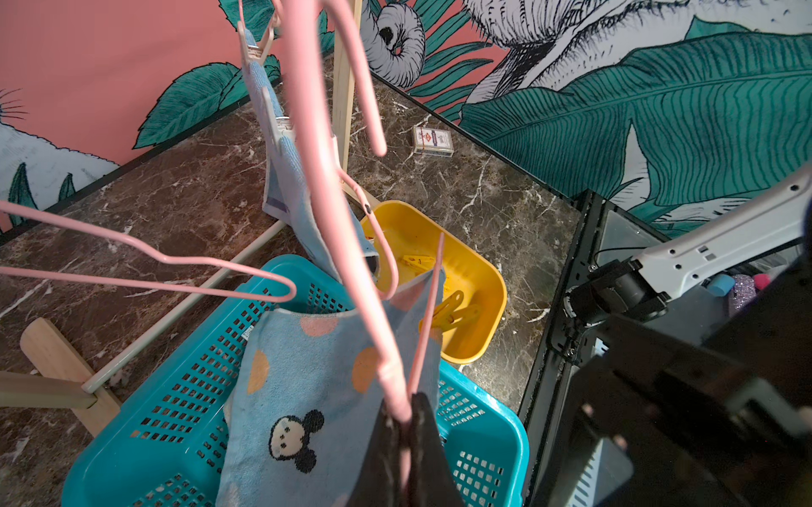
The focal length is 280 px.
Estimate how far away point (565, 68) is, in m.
0.561
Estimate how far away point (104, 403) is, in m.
0.316
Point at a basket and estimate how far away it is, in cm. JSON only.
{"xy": [150, 462], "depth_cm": 27.9}
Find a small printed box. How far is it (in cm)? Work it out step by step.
Location: (432, 141)
Edge pixels: (413, 139), (452, 143)
Size in pixels = sqrt((452 - 413)**2 + (143 - 139)**2) = 39 px
True size ~ 8.7 cm
Distance from the camera = focal length * true size / size in pixels = 280 * 8.7 / 39 = 62.5 cm
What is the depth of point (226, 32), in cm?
52.0
